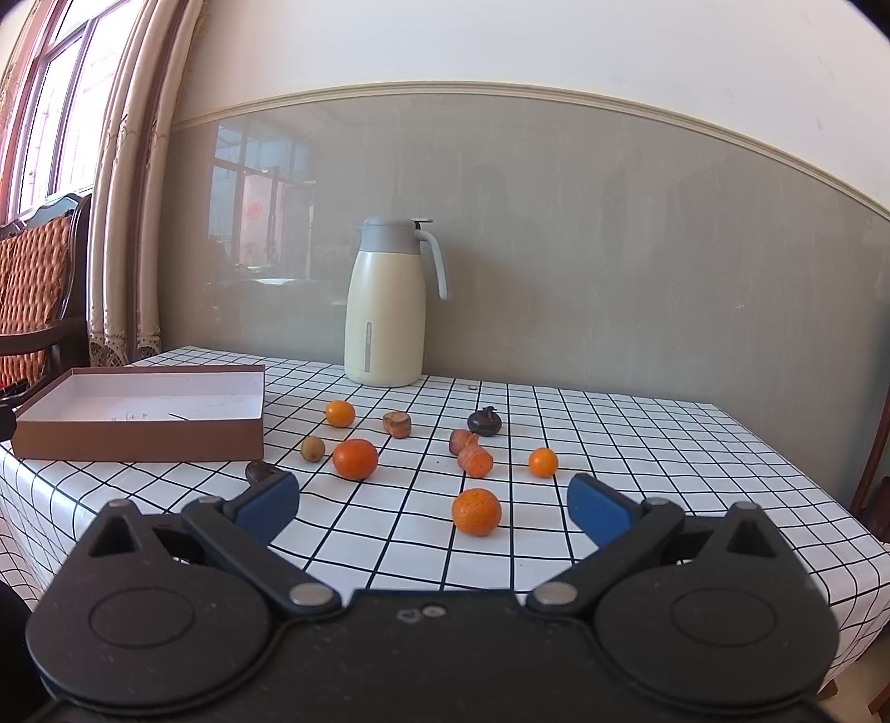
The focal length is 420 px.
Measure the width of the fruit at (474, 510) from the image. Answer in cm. approx. 4.0 cm
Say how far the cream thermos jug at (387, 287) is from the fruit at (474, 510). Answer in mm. approx. 426 mm
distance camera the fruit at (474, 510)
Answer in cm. approx. 31.0 cm
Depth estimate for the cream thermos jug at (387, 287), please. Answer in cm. approx. 64.1 cm
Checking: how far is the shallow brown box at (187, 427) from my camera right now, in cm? approx. 36.6 cm
